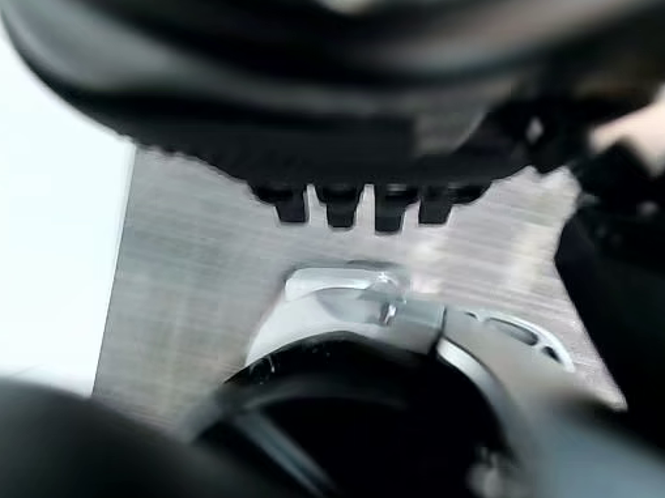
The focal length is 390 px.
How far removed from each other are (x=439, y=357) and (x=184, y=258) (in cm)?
60.2

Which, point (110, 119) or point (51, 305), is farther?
point (51, 305)

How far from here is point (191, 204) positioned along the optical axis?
0.615 metres

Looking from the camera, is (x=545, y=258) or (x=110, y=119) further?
(x=545, y=258)

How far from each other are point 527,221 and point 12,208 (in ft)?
2.128

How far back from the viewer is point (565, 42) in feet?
0.131

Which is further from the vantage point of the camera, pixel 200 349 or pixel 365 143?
pixel 200 349

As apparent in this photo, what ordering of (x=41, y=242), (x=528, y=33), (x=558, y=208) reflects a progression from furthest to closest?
(x=558, y=208) > (x=41, y=242) > (x=528, y=33)

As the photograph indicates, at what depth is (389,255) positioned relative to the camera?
60.4 centimetres

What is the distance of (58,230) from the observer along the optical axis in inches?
18.36

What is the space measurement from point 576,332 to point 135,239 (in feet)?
2.392

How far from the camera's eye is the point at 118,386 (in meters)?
0.658

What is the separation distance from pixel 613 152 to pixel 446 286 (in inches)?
23.59

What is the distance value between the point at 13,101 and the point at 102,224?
19.3 cm

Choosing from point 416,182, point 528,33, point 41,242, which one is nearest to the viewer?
point 528,33

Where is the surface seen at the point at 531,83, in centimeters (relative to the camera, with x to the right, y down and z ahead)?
(2.2, -1.8, 4.3)

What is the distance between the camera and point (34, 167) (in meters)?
0.414

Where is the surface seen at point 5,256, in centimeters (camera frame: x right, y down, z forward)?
(-32.1, 0.9, 40.8)

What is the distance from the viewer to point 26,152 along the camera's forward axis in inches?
15.78

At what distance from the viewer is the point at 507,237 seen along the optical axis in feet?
1.987

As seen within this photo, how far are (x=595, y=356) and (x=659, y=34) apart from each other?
743mm

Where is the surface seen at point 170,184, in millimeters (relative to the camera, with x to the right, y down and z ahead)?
(-241, -94, 613)

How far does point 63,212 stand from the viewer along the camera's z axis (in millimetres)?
466
